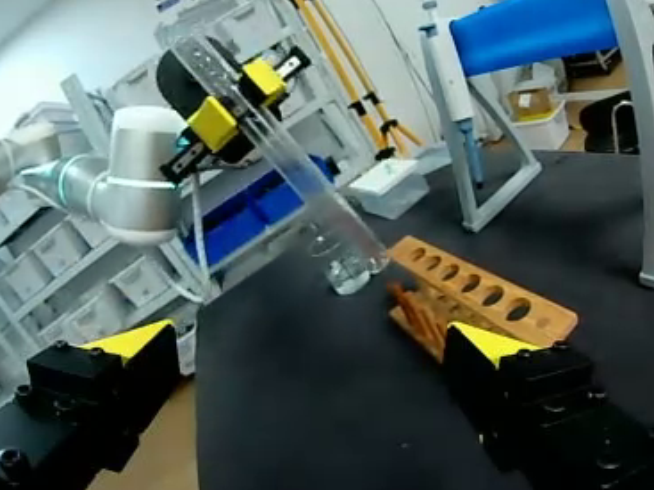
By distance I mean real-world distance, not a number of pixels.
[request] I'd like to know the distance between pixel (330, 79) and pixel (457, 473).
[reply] 6.2 ft
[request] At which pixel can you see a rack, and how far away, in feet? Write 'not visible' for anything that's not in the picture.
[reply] (483, 296), 0.9 ft
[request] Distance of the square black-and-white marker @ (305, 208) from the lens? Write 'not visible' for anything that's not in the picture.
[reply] not visible
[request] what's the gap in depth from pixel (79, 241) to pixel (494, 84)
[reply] 2.8 ft
